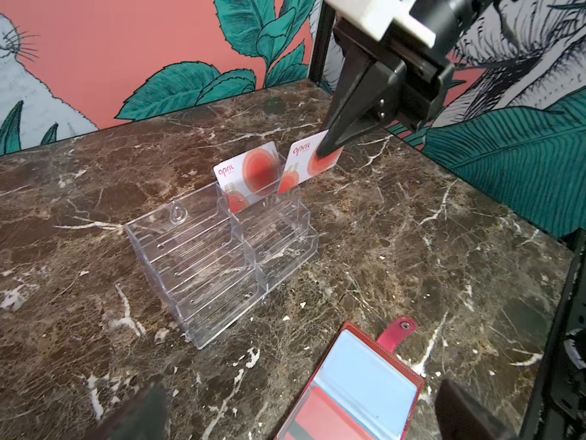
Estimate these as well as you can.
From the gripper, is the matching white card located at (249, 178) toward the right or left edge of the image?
left
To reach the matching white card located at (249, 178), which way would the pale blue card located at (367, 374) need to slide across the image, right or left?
left
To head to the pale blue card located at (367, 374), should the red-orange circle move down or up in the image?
down
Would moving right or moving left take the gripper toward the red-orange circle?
right
